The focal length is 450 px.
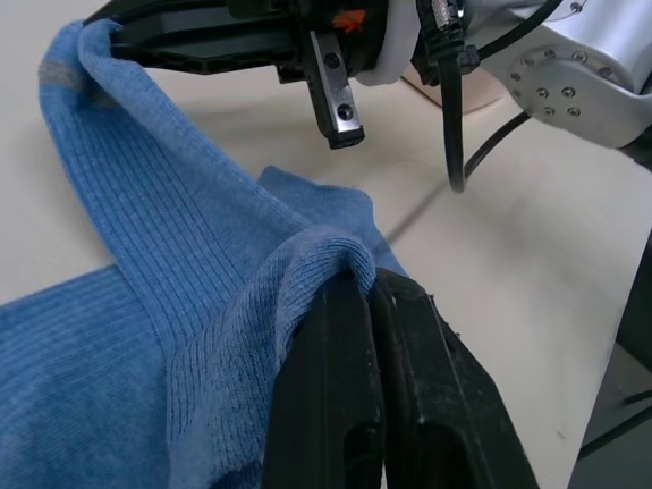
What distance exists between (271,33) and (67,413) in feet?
0.483

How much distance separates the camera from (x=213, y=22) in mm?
163

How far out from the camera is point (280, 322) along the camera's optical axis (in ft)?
0.267

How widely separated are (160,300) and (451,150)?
128mm

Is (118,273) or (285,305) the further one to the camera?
(118,273)

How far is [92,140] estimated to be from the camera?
0.560 ft

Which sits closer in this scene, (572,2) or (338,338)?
(338,338)

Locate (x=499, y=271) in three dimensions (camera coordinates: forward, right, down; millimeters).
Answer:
(282, 109, 17)

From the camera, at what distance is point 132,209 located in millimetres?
167

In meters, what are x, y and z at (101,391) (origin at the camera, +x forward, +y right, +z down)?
(0.129, -0.065, 0.043)

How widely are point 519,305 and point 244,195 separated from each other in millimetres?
196

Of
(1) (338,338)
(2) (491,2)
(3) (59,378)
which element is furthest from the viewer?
(2) (491,2)

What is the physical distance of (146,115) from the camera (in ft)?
0.479

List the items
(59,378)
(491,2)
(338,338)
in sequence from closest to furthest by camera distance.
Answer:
(338,338) → (59,378) → (491,2)

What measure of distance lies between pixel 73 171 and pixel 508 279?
245mm

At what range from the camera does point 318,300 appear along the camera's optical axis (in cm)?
7.7

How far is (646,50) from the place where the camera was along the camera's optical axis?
0.630 feet

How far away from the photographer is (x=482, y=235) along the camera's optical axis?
0.297 m

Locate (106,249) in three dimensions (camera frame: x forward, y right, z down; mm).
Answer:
(172, -86, 2)

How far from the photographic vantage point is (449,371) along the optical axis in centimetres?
6.5

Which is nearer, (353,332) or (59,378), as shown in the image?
(353,332)

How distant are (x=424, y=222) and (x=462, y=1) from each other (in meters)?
0.131

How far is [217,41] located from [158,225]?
0.073 m
